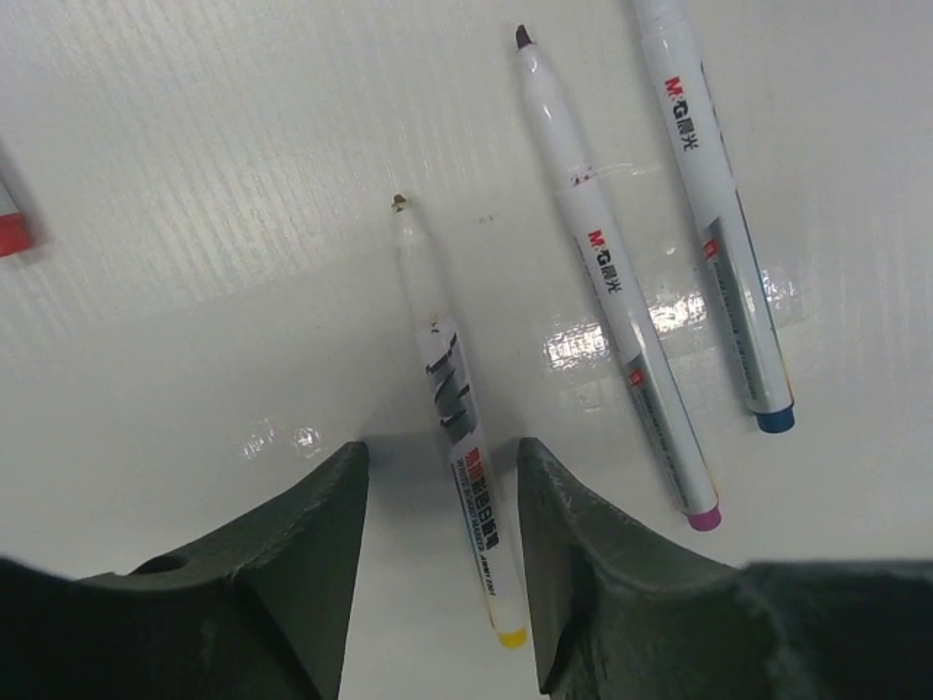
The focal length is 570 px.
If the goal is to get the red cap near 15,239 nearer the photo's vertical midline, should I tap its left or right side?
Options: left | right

left

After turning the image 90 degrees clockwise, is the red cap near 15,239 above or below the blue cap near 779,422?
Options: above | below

above

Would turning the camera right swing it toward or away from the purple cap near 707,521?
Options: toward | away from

toward

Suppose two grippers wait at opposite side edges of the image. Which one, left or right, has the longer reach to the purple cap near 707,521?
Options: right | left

left

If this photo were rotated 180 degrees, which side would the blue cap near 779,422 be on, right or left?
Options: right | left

left

